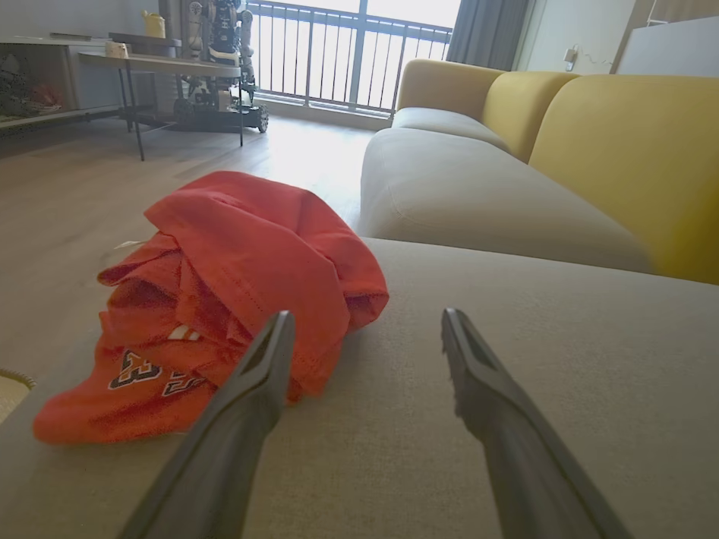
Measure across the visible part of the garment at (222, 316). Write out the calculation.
Actual size: about 19.1 cm
Edge pixels: (132, 438), (313, 195)
Size in the image = sqrt((313 - 132)^2 + (438 - 195)^2) = 303 px
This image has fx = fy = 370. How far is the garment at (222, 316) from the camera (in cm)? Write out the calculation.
Depth = focal length * actual size / size in the image = 370 * 19.1 / 303 = 23.3 cm
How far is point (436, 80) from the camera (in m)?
2.66
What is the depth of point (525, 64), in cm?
284.1
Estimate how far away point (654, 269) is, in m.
0.78
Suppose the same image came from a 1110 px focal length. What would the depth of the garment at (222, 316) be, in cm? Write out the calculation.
Depth = focal length * actual size / size in the image = 1110 * 19.1 / 303 = 70.0 cm
